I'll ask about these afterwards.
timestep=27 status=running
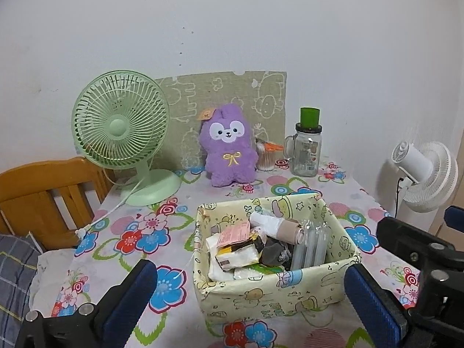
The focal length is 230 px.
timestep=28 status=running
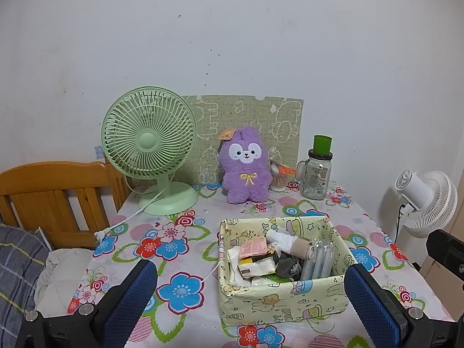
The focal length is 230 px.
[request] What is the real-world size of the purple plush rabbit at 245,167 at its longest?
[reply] Around 22.1 cm, longest side.
